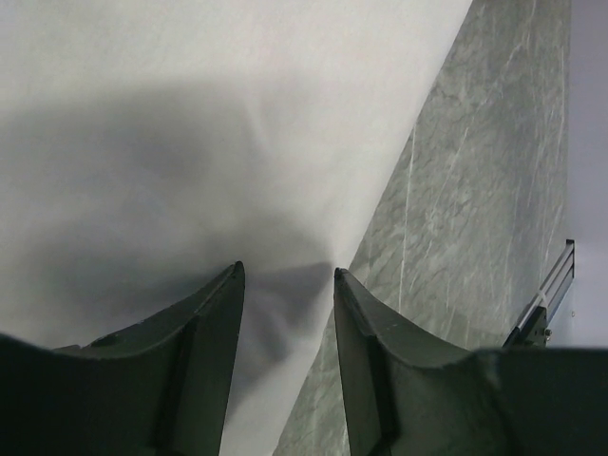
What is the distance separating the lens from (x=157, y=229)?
0.135 metres

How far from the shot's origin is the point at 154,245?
136 millimetres

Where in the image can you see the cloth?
(191, 115)

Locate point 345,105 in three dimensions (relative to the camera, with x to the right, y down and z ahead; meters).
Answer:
(0.019, -0.057, 0.170)

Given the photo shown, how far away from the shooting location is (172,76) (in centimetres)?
12.8

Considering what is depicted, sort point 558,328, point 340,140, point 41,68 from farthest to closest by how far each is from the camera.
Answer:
point 558,328 → point 340,140 → point 41,68

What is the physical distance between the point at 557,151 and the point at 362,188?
1.549 feet

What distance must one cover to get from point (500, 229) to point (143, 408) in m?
0.406

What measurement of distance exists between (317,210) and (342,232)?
0.019 metres

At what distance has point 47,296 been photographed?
0.384 ft

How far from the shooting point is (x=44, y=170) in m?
0.112

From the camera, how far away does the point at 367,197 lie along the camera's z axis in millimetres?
191

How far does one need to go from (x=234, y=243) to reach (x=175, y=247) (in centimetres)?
2.5

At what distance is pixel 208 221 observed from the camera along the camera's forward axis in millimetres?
147

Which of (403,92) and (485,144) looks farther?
(485,144)

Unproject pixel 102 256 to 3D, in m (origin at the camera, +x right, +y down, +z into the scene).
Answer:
(-0.068, 0.009, 0.125)

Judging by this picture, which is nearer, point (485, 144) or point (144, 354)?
point (144, 354)

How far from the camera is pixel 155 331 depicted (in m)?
0.083
